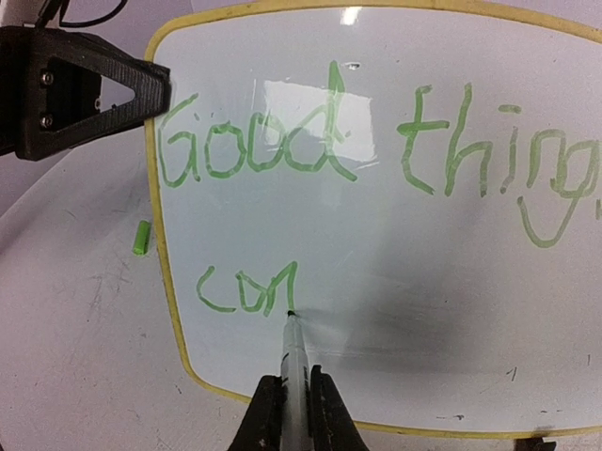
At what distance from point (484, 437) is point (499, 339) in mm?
76

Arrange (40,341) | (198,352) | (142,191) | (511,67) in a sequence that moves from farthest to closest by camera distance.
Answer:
(142,191) → (40,341) → (198,352) → (511,67)

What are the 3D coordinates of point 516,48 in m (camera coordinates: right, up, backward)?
(0.080, 0.063, -0.084)

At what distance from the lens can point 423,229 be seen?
116mm

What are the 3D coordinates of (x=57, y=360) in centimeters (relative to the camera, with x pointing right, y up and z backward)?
(-22.1, -12.8, -23.2)

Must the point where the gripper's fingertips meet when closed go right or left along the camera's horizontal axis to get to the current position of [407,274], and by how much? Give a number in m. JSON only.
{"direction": "right", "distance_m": 0.044}

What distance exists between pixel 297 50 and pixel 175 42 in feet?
0.188

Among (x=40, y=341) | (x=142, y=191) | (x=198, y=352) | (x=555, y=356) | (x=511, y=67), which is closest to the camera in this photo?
(x=511, y=67)

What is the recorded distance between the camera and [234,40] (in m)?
0.115

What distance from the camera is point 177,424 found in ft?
0.627

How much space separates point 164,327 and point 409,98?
24.3 cm

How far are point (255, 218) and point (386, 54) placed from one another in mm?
84

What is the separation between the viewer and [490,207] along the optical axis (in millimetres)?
105

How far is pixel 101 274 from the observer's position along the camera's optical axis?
0.295m

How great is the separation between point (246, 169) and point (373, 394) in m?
0.125

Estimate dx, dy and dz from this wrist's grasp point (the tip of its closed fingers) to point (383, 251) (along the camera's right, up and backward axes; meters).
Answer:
(0.033, 0.041, -0.030)

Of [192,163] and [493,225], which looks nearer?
[493,225]

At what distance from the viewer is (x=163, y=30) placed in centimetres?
12.1

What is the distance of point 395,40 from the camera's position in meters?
0.098

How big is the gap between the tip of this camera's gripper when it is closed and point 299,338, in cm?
3.0

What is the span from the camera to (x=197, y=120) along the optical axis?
131 millimetres

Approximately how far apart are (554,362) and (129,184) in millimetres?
462

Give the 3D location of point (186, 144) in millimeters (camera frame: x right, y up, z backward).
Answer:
(-47, 36, -136)

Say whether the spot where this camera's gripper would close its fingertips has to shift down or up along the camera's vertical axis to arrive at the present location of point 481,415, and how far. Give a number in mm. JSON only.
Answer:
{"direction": "down", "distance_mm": 51}

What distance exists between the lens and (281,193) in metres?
0.130

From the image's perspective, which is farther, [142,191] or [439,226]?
[142,191]

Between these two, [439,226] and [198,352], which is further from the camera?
[198,352]
